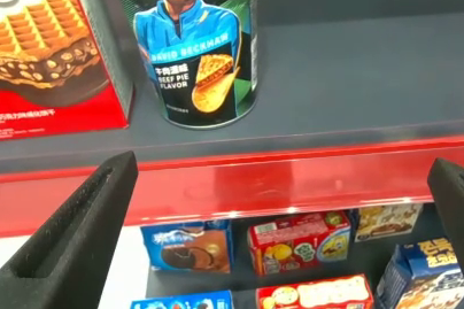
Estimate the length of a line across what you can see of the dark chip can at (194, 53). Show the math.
Real span ≈ 6.3 cm
Edges: (141, 53), (256, 53)
Span in the image = 256 − 141 = 115 px
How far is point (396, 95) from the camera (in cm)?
24.3
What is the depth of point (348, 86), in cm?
25.1
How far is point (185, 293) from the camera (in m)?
0.584
